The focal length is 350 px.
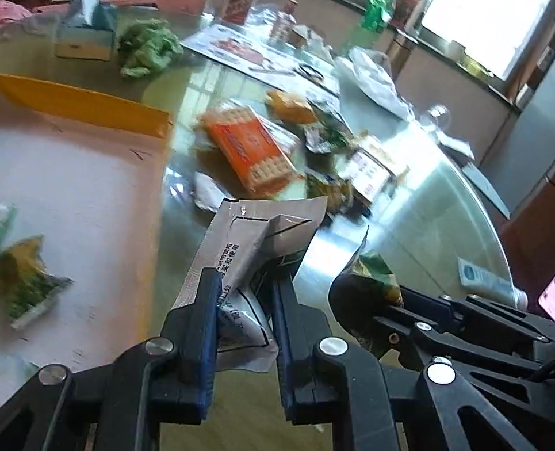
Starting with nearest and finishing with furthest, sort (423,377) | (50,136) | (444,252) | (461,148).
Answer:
(423,377)
(50,136)
(444,252)
(461,148)

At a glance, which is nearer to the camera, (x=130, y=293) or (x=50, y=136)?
(x=130, y=293)

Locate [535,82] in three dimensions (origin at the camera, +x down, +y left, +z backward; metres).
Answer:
(-0.689, -1.386, -1.387)

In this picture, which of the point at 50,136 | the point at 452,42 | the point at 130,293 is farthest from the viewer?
the point at 452,42

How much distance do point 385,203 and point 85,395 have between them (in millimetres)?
489

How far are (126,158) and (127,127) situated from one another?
37 millimetres

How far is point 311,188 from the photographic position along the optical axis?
1.242ft

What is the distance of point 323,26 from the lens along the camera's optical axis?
1.503 meters

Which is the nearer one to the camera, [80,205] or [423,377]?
[423,377]

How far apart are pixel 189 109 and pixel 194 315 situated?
0.392 m

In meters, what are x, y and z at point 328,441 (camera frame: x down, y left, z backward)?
(0.175, -0.044, -0.247)

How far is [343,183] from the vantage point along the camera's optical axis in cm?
39.0

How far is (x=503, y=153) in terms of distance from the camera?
1.552 m

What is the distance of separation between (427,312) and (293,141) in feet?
1.009

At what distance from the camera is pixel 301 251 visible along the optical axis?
0.387 ft

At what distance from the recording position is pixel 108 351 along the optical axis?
0.640ft

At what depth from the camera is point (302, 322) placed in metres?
0.094

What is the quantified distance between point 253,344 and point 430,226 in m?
0.483

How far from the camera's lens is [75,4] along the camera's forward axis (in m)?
0.372

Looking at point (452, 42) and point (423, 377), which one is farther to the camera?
point (452, 42)

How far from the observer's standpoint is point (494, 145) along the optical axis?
5.394 ft

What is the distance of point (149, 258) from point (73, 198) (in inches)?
3.64

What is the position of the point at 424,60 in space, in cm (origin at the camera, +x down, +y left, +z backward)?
(-78.0, -74.2, -149.7)
